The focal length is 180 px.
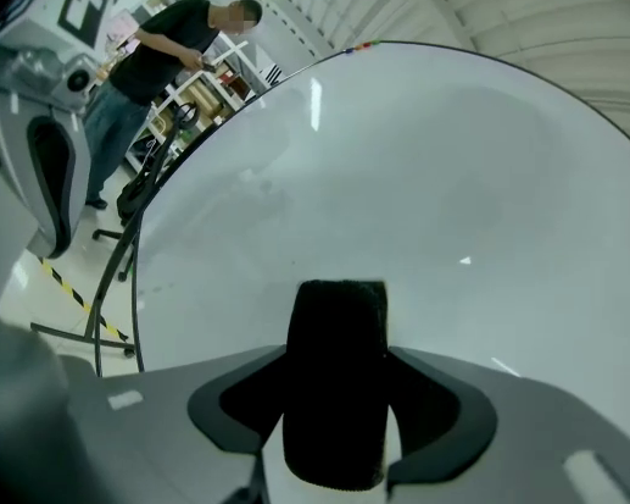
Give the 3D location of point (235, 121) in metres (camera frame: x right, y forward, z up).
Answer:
(-0.202, 0.387, 0.315)

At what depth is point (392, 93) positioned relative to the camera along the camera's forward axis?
0.224 metres

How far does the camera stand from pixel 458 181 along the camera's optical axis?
140 mm

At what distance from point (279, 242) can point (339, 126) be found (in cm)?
18.2

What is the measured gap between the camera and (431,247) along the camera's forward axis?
0.131 m

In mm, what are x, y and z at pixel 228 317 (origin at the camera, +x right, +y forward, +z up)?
(-83, 164, -61)

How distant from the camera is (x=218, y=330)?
16.4 cm

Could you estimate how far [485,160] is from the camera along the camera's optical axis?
13.4 cm

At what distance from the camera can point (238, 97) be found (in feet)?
5.596

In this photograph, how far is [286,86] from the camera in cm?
38.2

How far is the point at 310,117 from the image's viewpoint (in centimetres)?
25.6

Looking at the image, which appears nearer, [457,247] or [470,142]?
[457,247]

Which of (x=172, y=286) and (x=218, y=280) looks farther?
(x=172, y=286)

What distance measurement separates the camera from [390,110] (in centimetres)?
20.9

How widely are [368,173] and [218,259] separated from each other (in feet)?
0.616

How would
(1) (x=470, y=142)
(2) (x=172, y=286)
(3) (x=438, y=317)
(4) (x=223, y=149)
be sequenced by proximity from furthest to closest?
1. (4) (x=223, y=149)
2. (2) (x=172, y=286)
3. (1) (x=470, y=142)
4. (3) (x=438, y=317)

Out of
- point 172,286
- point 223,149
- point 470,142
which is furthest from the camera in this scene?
point 223,149

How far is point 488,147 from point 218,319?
1.124 ft

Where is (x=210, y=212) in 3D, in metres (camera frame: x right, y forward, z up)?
(-0.150, 0.247, 0.055)

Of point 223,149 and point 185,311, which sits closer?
point 185,311

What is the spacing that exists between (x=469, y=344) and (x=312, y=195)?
0.193 meters

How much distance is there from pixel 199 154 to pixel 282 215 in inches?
14.81

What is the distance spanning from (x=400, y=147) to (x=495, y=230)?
5.27 inches
